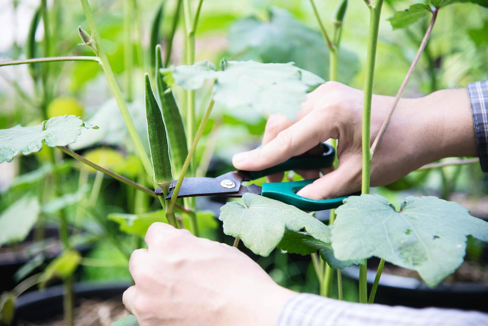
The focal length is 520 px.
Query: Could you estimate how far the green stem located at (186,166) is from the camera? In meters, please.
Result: 0.429 meters
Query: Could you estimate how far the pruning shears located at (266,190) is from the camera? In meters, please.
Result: 0.526 meters
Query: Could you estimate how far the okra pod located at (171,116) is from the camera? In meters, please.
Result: 0.554 meters
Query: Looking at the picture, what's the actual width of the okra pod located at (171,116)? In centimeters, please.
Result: 1.8 centimeters
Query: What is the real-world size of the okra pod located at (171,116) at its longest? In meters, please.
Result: 0.136 meters
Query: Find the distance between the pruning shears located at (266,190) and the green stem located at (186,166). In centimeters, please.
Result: 12.2 centimeters
